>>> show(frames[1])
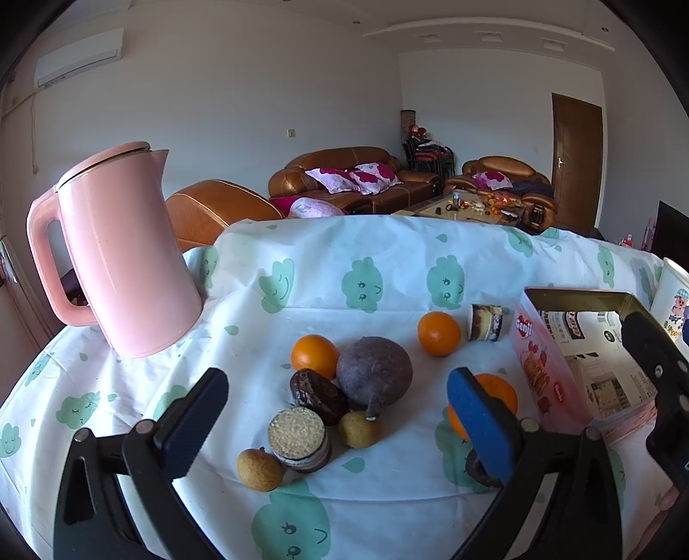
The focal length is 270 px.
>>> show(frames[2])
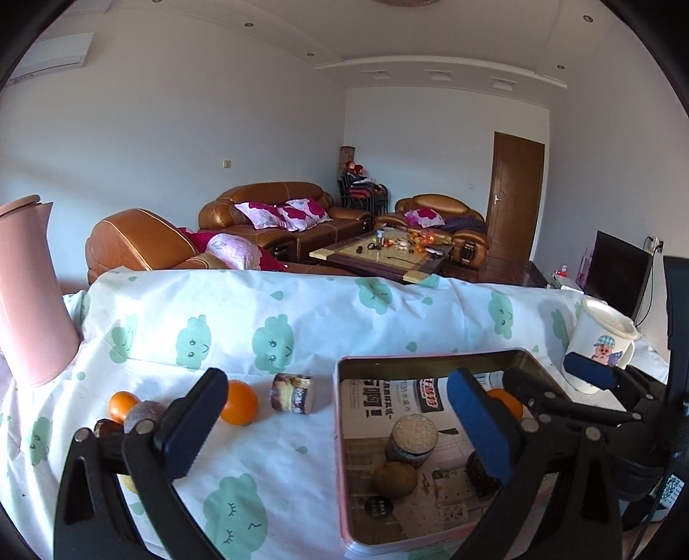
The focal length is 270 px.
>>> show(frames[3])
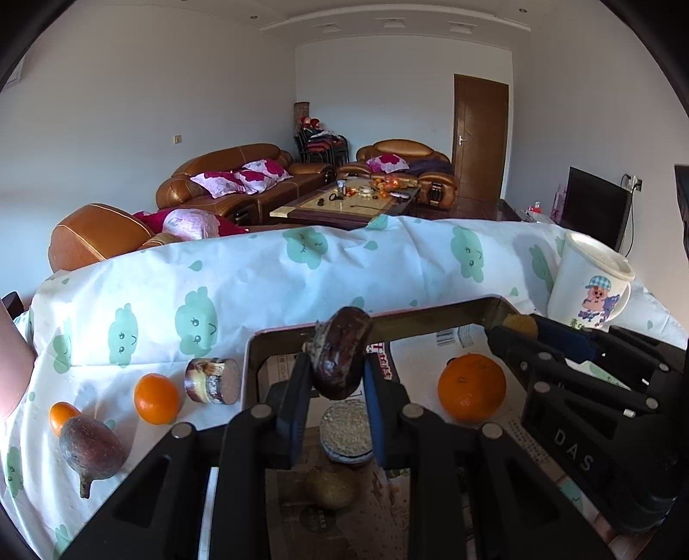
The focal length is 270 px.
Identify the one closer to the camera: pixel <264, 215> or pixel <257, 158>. Closer: pixel <264, 215>
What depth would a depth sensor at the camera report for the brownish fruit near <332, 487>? Its depth is about 10.2 centimetres.
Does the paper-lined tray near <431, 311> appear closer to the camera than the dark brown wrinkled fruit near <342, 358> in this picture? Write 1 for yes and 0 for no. 0
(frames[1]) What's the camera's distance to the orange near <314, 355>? Approximately 18.7 centimetres.
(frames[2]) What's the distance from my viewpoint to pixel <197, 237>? The camera is 125.4 centimetres from pixel <197, 237>.
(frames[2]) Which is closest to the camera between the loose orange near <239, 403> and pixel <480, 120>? The loose orange near <239, 403> is closer.
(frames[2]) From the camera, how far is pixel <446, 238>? 244.5 centimetres from the camera.
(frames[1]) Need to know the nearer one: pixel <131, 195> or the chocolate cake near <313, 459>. Should be the chocolate cake near <313, 459>.
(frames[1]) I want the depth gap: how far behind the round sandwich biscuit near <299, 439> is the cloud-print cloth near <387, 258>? Depth difference is 16.4 centimetres.
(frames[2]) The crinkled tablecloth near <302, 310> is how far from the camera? 28.0 centimetres, roughly.
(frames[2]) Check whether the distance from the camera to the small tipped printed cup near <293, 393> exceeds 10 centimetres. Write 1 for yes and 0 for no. 1
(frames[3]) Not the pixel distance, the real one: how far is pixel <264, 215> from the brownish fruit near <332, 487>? Roughly 229.3 centimetres in a straight line.
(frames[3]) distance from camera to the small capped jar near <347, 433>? It's roughly 12.2 centimetres from the lens.
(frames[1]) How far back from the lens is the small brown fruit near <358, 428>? Approximately 13.8 centimetres.
